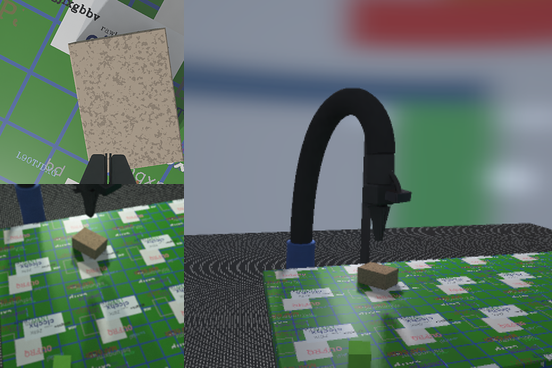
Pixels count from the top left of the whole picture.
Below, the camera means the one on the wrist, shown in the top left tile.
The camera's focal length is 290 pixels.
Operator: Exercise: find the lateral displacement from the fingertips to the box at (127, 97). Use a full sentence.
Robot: The left/right displacement of the box at (127, 97) relative to the tool tip is 1.2 cm right.
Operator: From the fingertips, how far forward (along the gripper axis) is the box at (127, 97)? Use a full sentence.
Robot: The forward distance from the fingertips along the tool axis to the box at (127, 97) is 6.4 cm.
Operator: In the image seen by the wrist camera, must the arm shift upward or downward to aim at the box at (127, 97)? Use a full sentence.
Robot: For the fingers to point right at the box at (127, 97), the wrist-cam view says move up.
